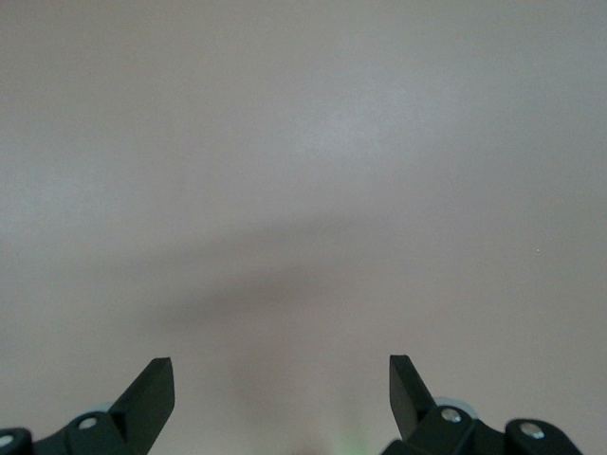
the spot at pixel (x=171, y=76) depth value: 0.600 m
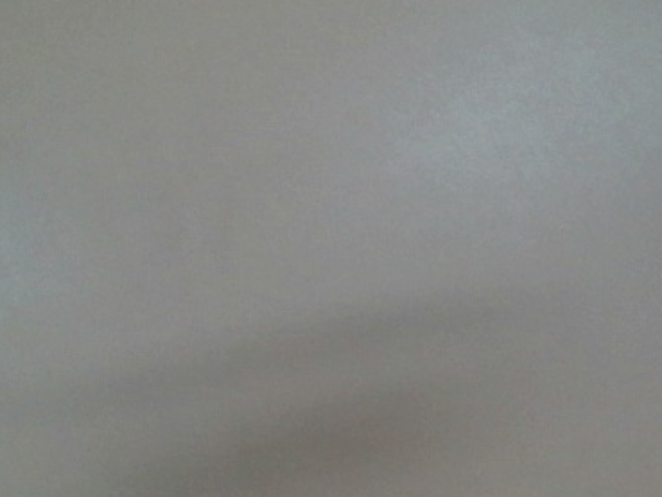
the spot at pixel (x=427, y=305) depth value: 0.621 m
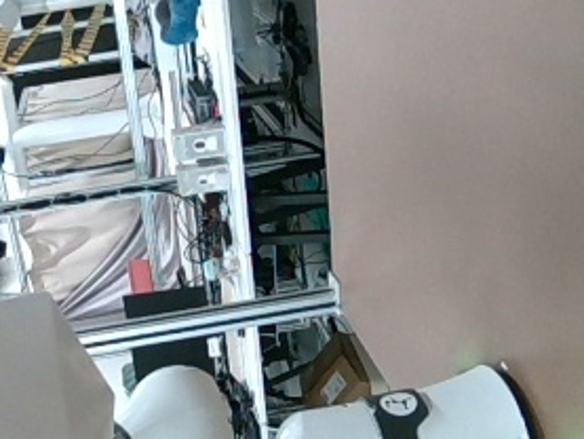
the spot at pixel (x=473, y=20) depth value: 0.871 m
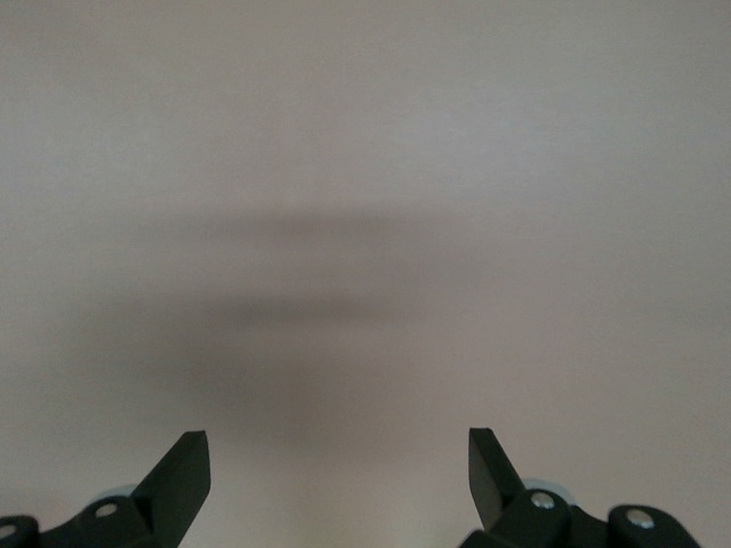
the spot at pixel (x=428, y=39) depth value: 0.455 m
